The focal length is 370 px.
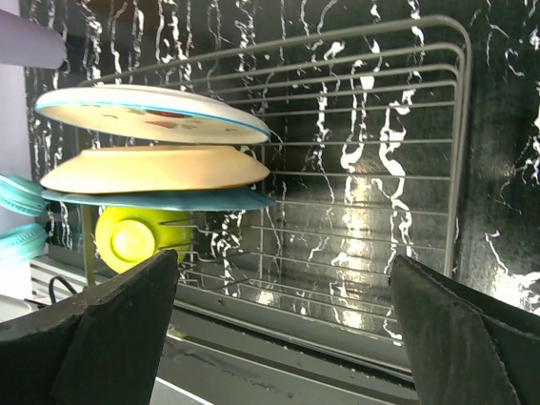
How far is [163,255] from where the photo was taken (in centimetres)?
14.2

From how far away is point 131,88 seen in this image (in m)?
0.272

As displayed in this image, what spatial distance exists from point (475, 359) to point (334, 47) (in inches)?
13.59

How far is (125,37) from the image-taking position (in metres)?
0.546

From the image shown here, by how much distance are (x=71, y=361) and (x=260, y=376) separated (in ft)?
1.381

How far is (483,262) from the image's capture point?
30.9cm

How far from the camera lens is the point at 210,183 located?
28.7cm

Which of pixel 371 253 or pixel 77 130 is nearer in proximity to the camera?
pixel 371 253

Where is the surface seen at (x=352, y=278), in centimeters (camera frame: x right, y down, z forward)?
(8.5, 7.8, 37.9)

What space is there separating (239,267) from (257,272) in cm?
2.8

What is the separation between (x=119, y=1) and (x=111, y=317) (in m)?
0.577

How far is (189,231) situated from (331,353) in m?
0.220

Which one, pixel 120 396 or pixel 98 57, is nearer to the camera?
pixel 120 396

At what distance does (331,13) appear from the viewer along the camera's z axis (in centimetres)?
36.7

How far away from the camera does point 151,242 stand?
41.1 centimetres

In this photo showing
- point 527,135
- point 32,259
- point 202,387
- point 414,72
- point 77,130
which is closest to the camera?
point 527,135

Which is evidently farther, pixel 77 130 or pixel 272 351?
pixel 77 130

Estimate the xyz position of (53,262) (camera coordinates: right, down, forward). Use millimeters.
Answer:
(-420, 117, 734)

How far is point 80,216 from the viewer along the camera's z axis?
0.662m

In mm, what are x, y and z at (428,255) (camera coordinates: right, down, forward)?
(145, 49, 334)

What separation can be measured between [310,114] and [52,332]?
1.138ft

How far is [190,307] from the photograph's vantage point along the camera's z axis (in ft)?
1.719

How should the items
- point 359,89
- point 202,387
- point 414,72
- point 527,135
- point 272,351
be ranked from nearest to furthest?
point 527,135 < point 414,72 < point 359,89 < point 272,351 < point 202,387
